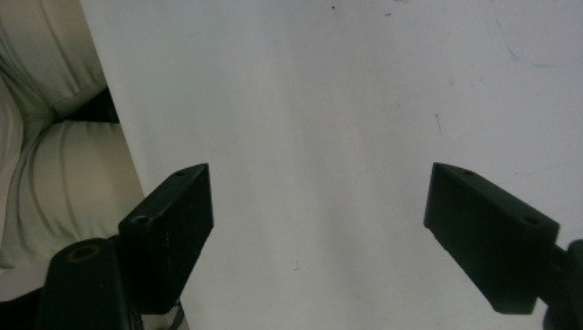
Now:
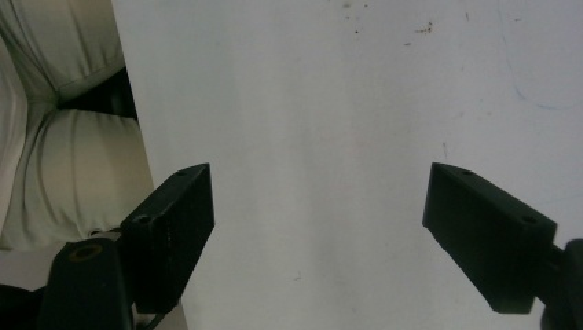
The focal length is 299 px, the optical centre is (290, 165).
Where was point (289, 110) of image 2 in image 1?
[269, 95]
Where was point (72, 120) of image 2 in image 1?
[62, 131]
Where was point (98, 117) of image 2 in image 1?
[88, 126]
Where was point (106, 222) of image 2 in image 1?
[104, 229]
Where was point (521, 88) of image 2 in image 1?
[514, 48]
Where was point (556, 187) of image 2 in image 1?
[561, 151]
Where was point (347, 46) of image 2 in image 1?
[323, 22]
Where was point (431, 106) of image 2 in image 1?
[418, 77]
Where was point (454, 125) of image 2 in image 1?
[445, 95]
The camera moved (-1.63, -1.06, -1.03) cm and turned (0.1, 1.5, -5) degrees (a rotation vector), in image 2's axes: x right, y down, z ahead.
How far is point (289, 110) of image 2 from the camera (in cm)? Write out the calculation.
Match in image 1: (269, 95)
Lens distortion: small
Corrected for the turn = (269, 95) rotated by (-0.1, -1.5, 5) degrees = (267, 94)
Shift in x = 267 - 289 = -22 px
Pixels from centre = 267 - 290 = -23 px
Depth = (focal length * move right - pixels from centre * move ahead) / shift = (299 * (-1.63) - (-23) * (-1.03)) / (-22) = (-487.37 - 23.69) / (-22) = -511.06 / (-22) = 23.2 cm
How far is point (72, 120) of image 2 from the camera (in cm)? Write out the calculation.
Match in image 1: (62, 131)
Lens distortion: small
Corrected for the turn = (62, 131) rotated by (-0.1, -1.5, 5) degrees = (53, 110)
Shift in x = 53 - 72 = -19 px
Pixels from centre = 53 - 290 = -237 px
Depth = (focal length * move right - pixels from centre * move ahead) / shift = (299 * (-1.63) - (-237) * (-1.03)) / (-19) = (-487.37 - 244.11) / (-19) = -731.48 / (-19) = 38.5 cm
